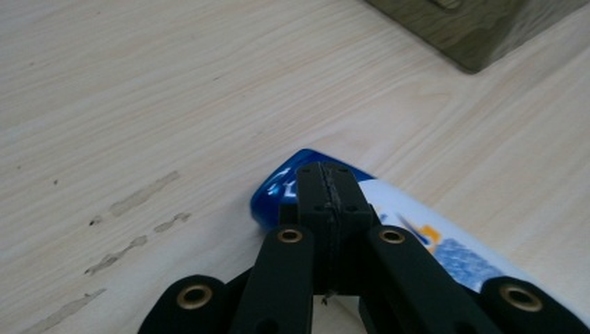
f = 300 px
Say how far the spot at column 444, row 298 is from the spot at column 457, row 20. Answer in inches.
It's about 8.6 in.
distance from the spot at column 363, row 127 to the spot at column 16, row 280, in inches?
The distance is about 7.8 in.
What's the distance to the spot at column 494, row 155 from the camera position, in inches?
Close to 7.3 in.
Tell me which of the spot at column 7, row 157 and the spot at column 74, row 297 sits nearer to the lens.
Should be the spot at column 74, row 297.
Estimate the distance that separates the spot at column 74, row 297 and the spot at column 494, row 155. Answer in inches.
Straight line: 9.4 in.
Need to know the nearer one: the spot at column 16, row 280 or the spot at column 444, row 298.
The spot at column 444, row 298, it seems.
